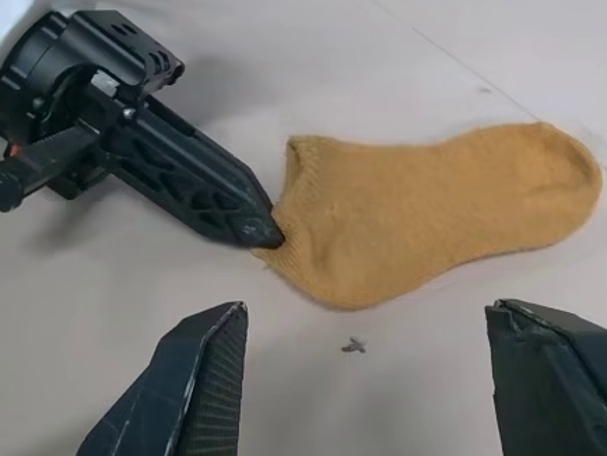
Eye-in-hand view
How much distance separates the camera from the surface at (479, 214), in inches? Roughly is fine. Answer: 10 inches
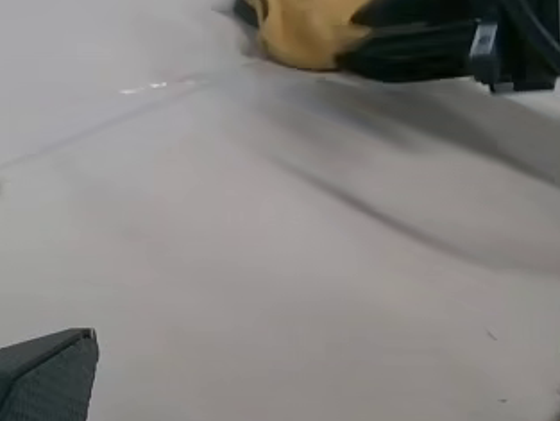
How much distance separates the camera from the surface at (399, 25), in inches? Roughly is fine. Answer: 13 inches
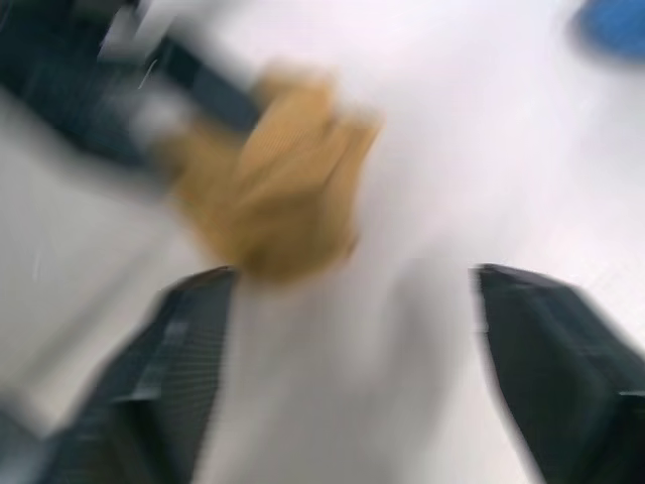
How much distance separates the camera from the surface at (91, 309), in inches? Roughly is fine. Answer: 6 inches
